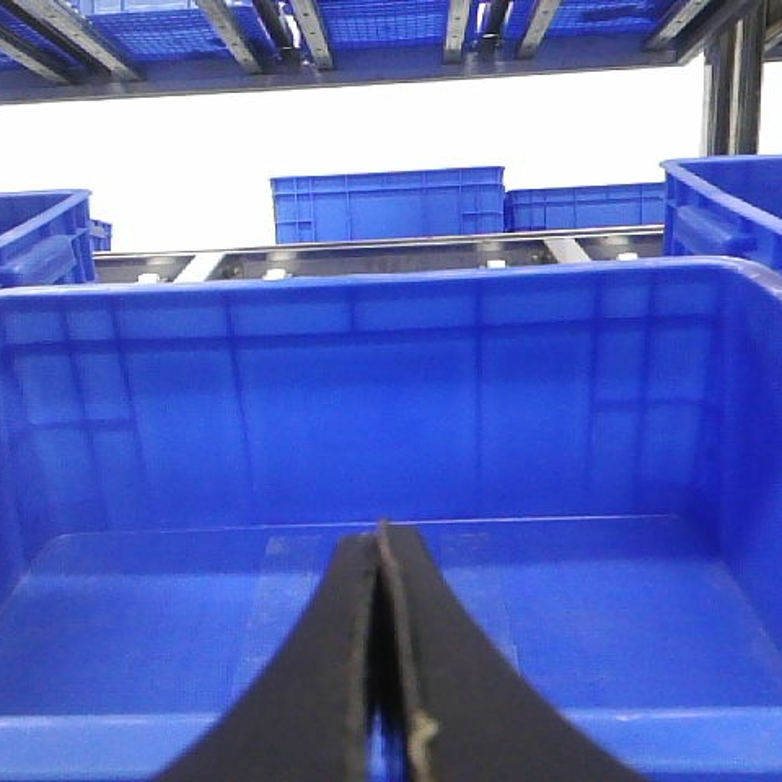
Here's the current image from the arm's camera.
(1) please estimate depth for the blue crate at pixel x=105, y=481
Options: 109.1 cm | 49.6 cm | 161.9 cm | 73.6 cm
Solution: 49.6 cm
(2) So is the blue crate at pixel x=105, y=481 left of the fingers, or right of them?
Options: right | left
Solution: left
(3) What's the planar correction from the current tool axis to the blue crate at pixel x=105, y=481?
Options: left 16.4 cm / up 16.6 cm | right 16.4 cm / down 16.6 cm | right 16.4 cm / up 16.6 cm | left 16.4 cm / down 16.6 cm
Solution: left 16.4 cm / down 16.6 cm
